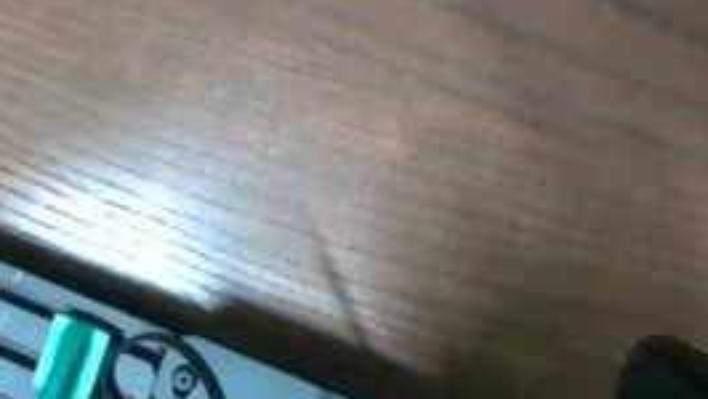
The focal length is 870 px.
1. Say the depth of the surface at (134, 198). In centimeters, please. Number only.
32.4
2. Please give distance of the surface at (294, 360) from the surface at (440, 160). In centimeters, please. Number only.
9.0
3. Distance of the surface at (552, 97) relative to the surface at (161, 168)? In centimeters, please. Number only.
14.4
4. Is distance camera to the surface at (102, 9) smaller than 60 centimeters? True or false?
true
